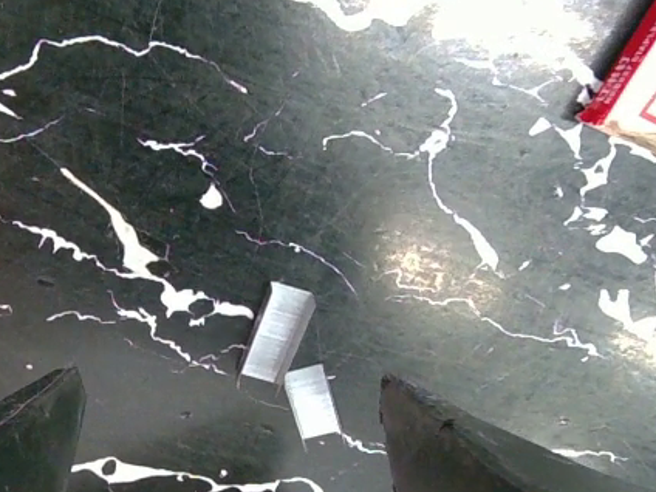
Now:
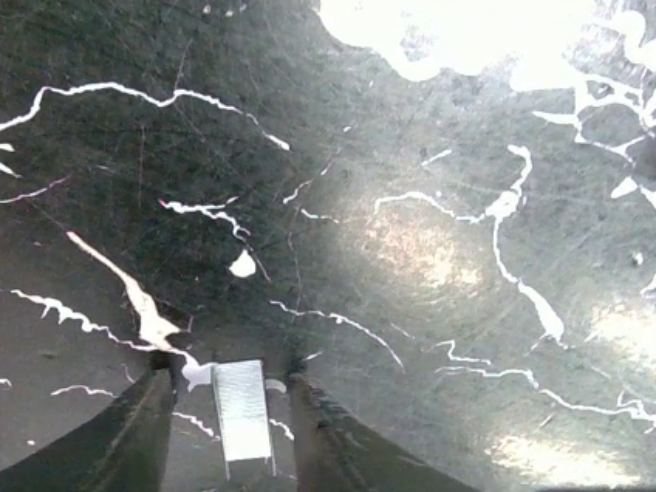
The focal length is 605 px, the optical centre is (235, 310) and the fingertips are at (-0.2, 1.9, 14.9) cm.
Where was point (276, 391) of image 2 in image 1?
[244, 317]
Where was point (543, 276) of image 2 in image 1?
[475, 208]
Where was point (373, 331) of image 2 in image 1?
[328, 260]
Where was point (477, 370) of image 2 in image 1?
[423, 298]
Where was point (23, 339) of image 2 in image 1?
[23, 267]
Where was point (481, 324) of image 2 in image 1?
[424, 253]
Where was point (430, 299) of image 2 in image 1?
[376, 230]
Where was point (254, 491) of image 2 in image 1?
[228, 416]
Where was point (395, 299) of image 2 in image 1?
[345, 229]
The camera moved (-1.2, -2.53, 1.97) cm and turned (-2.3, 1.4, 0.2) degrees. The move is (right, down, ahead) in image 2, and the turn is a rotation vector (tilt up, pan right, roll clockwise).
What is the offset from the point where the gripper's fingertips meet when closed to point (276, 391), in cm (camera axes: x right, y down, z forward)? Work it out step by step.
Same point in image 1: (244, 317)
Lens distortion: small
Corrected for the turn = (244, 317) rotated by (2.3, -1.4, -0.2) degrees = (229, 293)
Parallax in y = 293 - 391 = -98 px
Pixels from centre = 293 - 310 = -17 px
Depth = (focal length × move down - pixels from centre × move ahead) / parallax = (605 × (-2.53) - (-17) × 1.97) / (-98) = (-1530.65 - (-33.49)) / (-98) = -1497.16 / (-98) = 15.3 cm
Right of the camera = (x - centre x) × depth / focal length = (276 - 235) × 15.3 / 605 = 1.0 cm
Down from the camera = (y - centre y) × depth / focal length = (391 - 310) × 15.3 / 605 = 2.0 cm
Offset = (right, down, depth) - fingertips = (1.0, 2.0, 15.3) - (-0.2, 1.9, 14.9) = (1.2, 0.1, 0.4) cm
Between the fingers? yes
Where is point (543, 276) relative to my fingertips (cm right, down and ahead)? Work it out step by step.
Same point in image 1: (475, 208)
Lens distortion: small
Corrected for the turn = (475, 208) rotated by (2.3, -1.4, -0.2) degrees = (459, 183)
Parallax in y = 183 - 276 = -93 px
Pixels from centre = 183 - 310 = -127 px
Depth = (focal length × move down - pixels from centre × move ahead) / parallax = (605 × (-2.53) - (-127) × 1.97) / (-93) = (-1530.65 - (-250.19)) / (-93) = -1280.46 / (-93) = 13.8 cm
Right of the camera = (x - centre x) × depth / focal length = (543 - 235) × 13.8 / 605 = 7.0 cm
Down from the camera = (y - centre y) × depth / focal length = (276 - 310) × 13.8 / 605 = -0.8 cm
Offset = (right, down, depth) - fingertips = (7.0, -0.8, 13.8) - (-0.2, 1.9, 14.9) = (7.2, -2.7, -1.1) cm
Between the fingers? no
